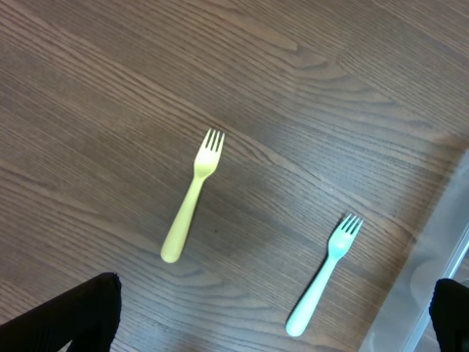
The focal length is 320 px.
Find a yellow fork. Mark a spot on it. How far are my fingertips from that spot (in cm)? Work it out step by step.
Where the fingertips would meet: pixel (275, 289), depth ≈ 9.5 cm
Yellow fork: pixel (206, 159), depth ≈ 36.3 cm
Ahead = object depth - fingertip depth = 36.3 - 9.5 = 26.8 cm
Right of the fingertips ≈ -8.1 cm
Down from the fingertips ≈ -5.3 cm
Straight-line distance = √(ahead² + right² + down²) = √(26.8² + (-8.1)² + (-5.3)²) = 28.5 cm
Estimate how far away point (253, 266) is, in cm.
37.3
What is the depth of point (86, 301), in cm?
7.8
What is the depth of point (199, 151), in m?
0.363
